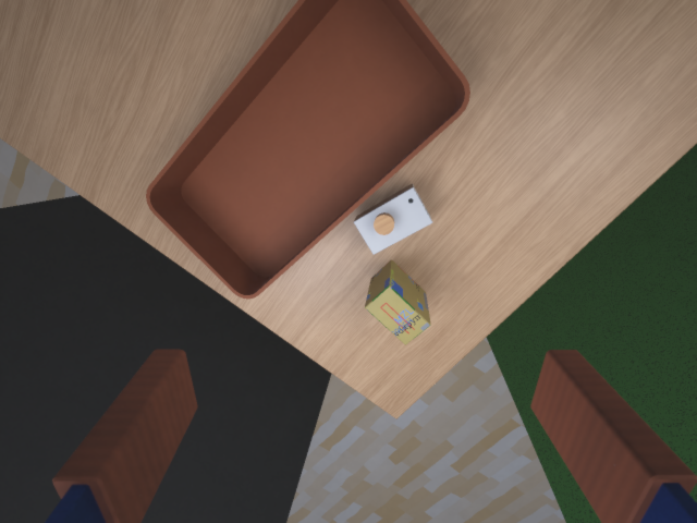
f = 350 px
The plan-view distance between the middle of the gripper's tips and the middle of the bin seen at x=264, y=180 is 11 centimeters.
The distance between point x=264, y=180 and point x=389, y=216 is 14 centimeters.
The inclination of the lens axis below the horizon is 69°.
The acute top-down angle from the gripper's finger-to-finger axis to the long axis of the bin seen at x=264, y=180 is 43°.
